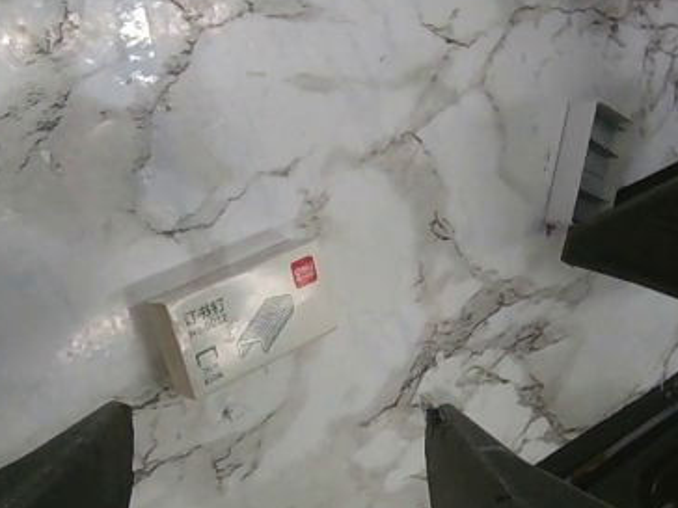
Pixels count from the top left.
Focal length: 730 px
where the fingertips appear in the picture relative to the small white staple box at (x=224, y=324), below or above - below
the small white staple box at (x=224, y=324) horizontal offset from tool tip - 18 mm to the left
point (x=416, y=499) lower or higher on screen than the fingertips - lower
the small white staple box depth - 211 mm
